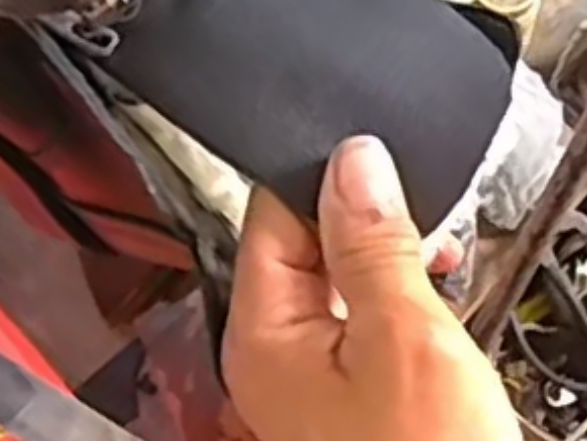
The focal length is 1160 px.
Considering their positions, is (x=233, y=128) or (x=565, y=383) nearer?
(x=233, y=128)

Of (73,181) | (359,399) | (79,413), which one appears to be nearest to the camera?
(359,399)

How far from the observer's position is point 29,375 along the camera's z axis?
632 millimetres

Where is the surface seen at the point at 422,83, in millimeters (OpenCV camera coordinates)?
(37, -39, 329)

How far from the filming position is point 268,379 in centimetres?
30.5

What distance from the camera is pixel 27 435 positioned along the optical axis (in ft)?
2.036

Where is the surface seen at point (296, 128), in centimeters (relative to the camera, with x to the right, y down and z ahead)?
(0.1, -2.6, 32.7)

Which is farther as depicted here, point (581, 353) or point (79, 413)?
point (581, 353)

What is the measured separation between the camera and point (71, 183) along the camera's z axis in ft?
1.333

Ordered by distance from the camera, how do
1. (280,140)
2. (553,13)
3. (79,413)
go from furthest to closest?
(553,13), (79,413), (280,140)

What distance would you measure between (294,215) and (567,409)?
42.1 centimetres

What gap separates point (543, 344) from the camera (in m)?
0.702

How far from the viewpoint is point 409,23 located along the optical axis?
333 mm

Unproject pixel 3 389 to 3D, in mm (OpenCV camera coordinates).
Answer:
(-154, 90, 628)

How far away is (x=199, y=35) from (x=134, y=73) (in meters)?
0.021

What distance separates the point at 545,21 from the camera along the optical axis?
0.869 meters

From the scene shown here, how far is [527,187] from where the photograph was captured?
70.0 cm

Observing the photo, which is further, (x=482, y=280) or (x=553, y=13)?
(x=553, y=13)

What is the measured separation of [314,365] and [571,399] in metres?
0.428

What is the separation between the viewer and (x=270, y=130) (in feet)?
1.073

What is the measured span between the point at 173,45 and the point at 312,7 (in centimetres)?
4.1

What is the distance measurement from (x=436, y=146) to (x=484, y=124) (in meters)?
0.016
